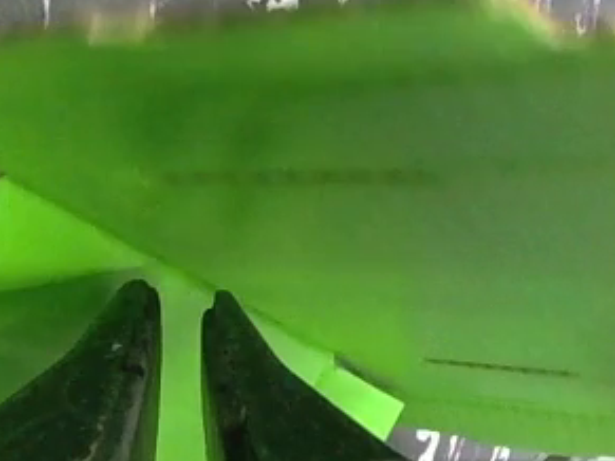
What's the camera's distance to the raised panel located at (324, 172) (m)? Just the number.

0.095

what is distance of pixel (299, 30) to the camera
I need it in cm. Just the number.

6.5

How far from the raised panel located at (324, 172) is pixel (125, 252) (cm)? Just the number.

5.6

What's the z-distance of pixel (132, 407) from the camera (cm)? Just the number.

10.5

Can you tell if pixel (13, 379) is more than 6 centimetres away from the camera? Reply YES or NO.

YES.

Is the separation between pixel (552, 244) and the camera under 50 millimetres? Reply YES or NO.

NO.

